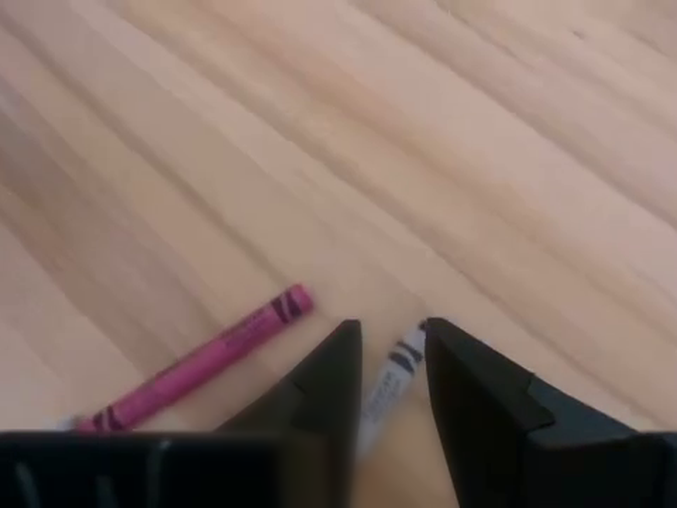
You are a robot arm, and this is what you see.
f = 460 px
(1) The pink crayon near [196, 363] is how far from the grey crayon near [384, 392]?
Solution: 56 mm
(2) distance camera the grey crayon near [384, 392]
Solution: 130 mm
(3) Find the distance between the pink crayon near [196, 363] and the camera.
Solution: 137 mm
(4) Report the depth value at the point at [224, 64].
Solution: 171 mm
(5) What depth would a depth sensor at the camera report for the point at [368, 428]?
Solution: 130 mm
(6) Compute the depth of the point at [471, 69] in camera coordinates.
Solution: 161 mm
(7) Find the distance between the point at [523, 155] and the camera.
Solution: 151 mm
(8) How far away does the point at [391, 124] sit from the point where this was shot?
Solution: 158 mm
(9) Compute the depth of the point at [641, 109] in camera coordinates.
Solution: 152 mm
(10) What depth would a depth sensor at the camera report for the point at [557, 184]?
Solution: 148 mm
